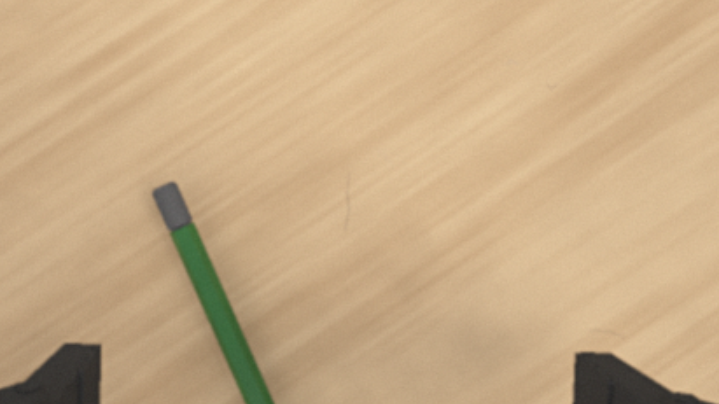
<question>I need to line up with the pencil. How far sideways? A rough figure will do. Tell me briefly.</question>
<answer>That's 1 inch left.</answer>
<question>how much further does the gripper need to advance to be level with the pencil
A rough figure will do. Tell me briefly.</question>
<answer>About 1 inch, forward only.</answer>
